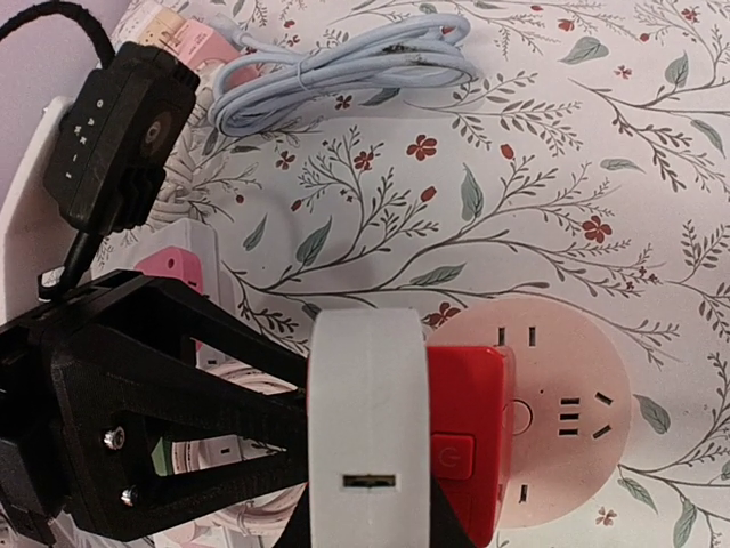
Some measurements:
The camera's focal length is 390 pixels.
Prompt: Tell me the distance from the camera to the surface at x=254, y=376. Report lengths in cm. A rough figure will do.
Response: 20 cm

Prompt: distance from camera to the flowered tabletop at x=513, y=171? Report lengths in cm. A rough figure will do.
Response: 19 cm

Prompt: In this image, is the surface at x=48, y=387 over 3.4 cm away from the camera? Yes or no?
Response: yes

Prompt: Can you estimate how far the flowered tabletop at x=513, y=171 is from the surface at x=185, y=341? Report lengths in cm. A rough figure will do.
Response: 17 cm

